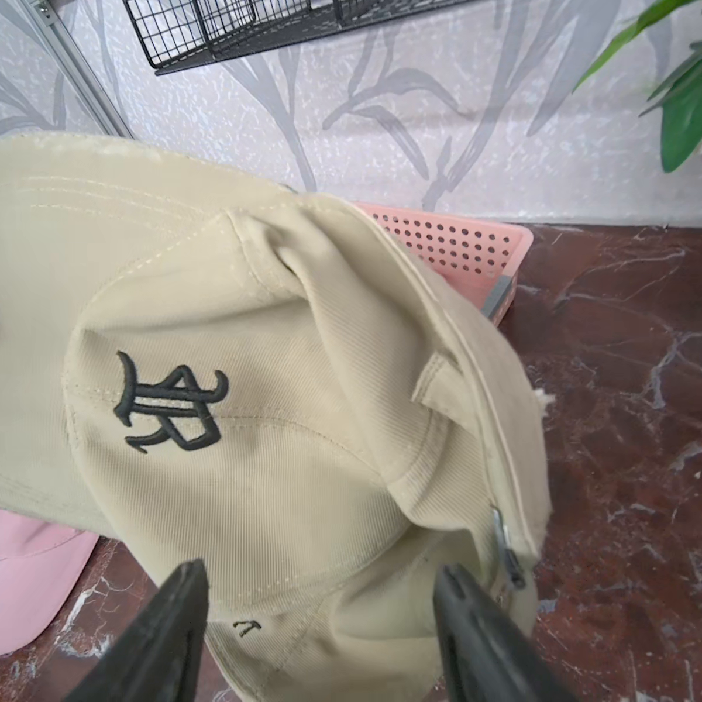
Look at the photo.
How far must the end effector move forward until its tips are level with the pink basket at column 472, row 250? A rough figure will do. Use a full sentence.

Ignoring sideways offset, the pink basket at column 472, row 250 is ahead of the fingertips along the gripper's axis by 39 centimeters.

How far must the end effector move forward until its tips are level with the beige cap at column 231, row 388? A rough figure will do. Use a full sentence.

Ignoring sideways offset, the beige cap at column 231, row 388 is ahead of the fingertips along the gripper's axis by 6 centimeters.

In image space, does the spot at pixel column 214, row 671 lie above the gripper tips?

No.

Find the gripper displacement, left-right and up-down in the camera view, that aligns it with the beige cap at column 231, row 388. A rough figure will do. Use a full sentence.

For the TCP to aim directly at the beige cap at column 231, row 388, the required in-plane correction is 3 centimeters to the left and 1 centimeter up.

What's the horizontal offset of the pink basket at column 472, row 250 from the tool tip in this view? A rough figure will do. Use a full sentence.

The side offset from the fingertips to the pink basket at column 472, row 250 works out to 17 centimeters to the right.

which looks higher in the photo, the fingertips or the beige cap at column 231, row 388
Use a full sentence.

The beige cap at column 231, row 388 is higher in the photo.

